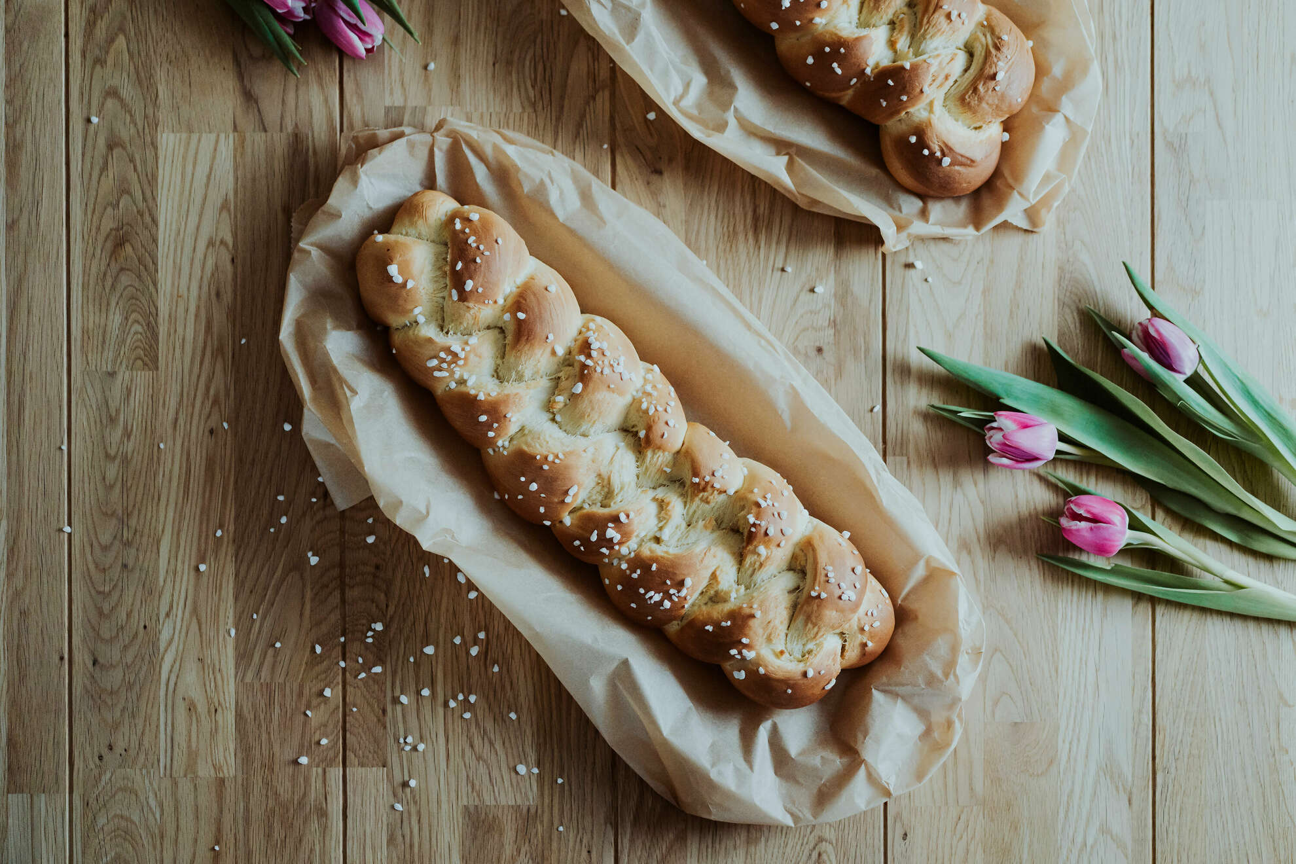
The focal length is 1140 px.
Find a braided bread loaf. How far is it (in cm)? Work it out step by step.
Location: (617, 460)
Edges: (376, 235), (839, 670)
Size in the image = √((839 - 376)² + (670 - 235)²) = 635 px
Actual size ≈ 32.3 cm
Depth = focal length · actual size / size in the image = 1140 · 32.3 / 635 = 58.0 cm
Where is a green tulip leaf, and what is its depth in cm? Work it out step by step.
Location: (1187, 398)
Edges: (1112, 336), (1261, 451)
Size in the image = √((1261 - 1112)² + (451 - 336)²) = 188 px
Actual size ≈ 10.2 cm
Depth = focal length · actual size / size in the image = 1140 · 10.2 / 188 = 61.9 cm
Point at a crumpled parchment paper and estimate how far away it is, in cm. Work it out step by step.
Location: (560, 587)
Edges: (337, 183), (918, 779)
Size in the image = √((918 - 337)² + (779 - 183)²) = 832 px
Actual size ≈ 43.7 cm
Depth = focal length · actual size / size in the image = 1140 · 43.7 / 832 = 59.9 cm
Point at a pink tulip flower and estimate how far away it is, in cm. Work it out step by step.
Location: (1164, 347)
Edges: (1130, 333), (1199, 362)
Size in the image = √((1199 - 1130)² + (362 - 333)²) = 75 px
Actual size ≈ 4.0 cm
Depth = focal length · actual size / size in the image = 1140 · 4.0 / 75 = 60.8 cm
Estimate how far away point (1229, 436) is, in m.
0.62
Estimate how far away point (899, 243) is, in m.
0.63
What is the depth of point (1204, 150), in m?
0.65
